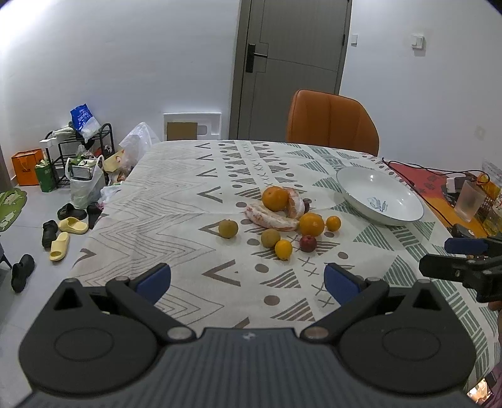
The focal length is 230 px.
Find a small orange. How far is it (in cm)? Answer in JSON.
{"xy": [274, 197], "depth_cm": 36.9}
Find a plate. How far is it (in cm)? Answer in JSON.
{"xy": [372, 191], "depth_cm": 47.4}
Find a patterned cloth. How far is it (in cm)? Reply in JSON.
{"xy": [166, 213], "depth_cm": 35.0}
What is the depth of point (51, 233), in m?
1.09
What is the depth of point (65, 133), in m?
1.36
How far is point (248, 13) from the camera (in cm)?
125.1
